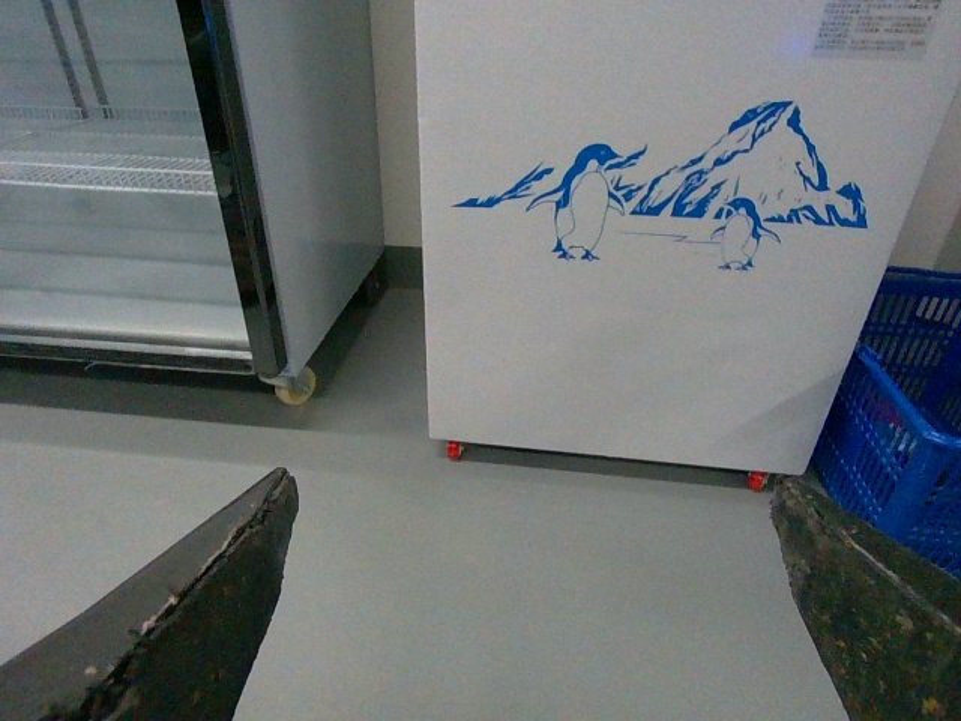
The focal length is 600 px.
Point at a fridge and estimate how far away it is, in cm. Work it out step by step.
Position in the image: (668, 187)
Edges: (424, 237), (897, 237)
Size in the image = 897 - 424 = 473 px
Actual size: about 51.2 cm
Depth = focal length * actual size / size in the image = 600 * 51.2 / 473 = 64.9 cm
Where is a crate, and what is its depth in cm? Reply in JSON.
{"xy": [889, 446], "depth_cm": 68.4}
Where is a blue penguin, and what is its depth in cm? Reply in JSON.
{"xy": [581, 199], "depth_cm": 65.5}
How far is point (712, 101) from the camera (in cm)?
59.0
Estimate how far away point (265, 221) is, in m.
0.75
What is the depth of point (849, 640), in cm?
8.1
